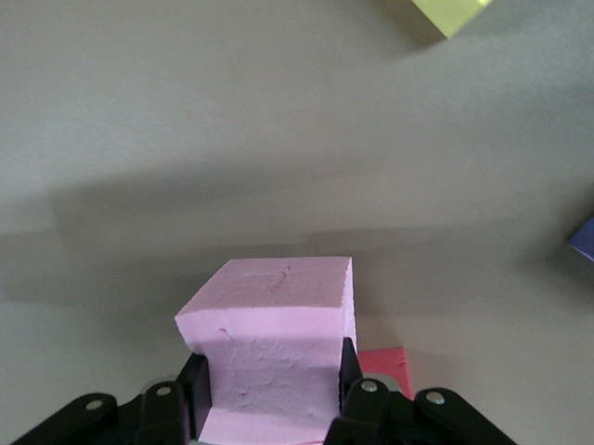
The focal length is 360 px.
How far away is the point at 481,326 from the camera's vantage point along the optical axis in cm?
24.1

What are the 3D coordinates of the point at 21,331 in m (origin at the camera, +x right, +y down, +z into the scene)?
(-0.245, 0.095, 0.314)

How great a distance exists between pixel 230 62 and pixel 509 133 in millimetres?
172

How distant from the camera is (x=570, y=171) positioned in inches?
8.15

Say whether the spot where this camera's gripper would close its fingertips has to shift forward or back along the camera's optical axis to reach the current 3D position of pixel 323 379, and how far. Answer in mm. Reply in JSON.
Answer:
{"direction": "back", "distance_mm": 37}

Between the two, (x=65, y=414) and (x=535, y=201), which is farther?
(x=535, y=201)

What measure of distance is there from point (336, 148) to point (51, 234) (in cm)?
23.1

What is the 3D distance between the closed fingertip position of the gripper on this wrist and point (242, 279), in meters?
0.04

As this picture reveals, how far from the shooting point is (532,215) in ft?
0.71

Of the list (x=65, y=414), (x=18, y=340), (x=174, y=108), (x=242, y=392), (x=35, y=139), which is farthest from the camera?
(x=18, y=340)

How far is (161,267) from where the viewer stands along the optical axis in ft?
0.89

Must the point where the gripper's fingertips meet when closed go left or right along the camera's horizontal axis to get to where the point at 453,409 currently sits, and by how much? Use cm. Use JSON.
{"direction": "right", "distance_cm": 5.5}

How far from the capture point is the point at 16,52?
24.3 cm

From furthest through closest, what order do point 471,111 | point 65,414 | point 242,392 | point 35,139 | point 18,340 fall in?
point 18,340, point 35,139, point 471,111, point 242,392, point 65,414

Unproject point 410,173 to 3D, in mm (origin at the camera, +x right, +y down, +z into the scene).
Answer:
(69, -31, 222)

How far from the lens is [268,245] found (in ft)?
0.82

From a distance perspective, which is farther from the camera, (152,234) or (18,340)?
(18,340)

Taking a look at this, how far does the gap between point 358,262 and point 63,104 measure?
0.23 meters

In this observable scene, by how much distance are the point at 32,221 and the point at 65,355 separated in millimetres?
123

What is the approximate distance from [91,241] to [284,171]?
16.4 cm

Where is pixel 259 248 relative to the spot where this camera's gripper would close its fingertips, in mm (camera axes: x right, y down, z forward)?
(-17, -42, 89)

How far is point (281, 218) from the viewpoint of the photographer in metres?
0.24

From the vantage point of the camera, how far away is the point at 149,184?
253 millimetres

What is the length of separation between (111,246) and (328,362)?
0.706 feet

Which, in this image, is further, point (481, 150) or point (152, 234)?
point (152, 234)

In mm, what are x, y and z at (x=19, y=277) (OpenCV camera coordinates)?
(-234, 45, 298)

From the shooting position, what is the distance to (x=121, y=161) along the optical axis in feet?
0.83
